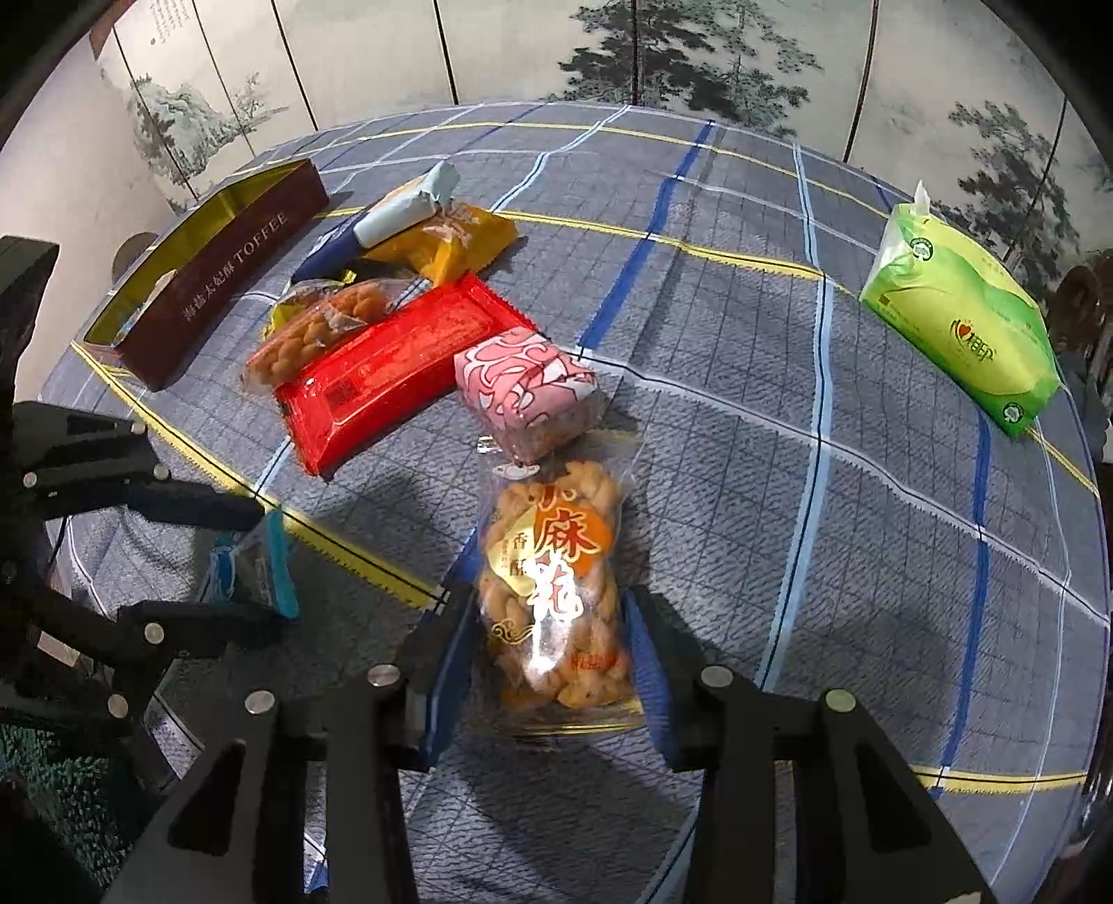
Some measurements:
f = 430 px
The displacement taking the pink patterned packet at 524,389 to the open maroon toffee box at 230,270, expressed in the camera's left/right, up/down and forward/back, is 23.3 cm left, 13.1 cm up and 9.9 cm forward.
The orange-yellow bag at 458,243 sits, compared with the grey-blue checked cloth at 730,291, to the left in the photo.
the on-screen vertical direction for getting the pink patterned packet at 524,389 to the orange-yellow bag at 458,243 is up
